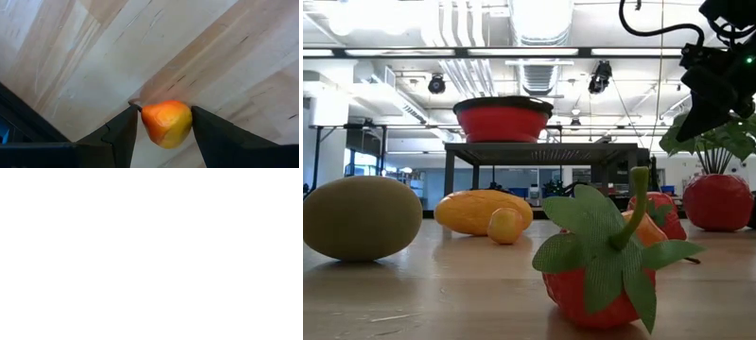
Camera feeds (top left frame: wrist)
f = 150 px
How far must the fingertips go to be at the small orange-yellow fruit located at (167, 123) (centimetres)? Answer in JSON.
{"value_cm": 2.1}
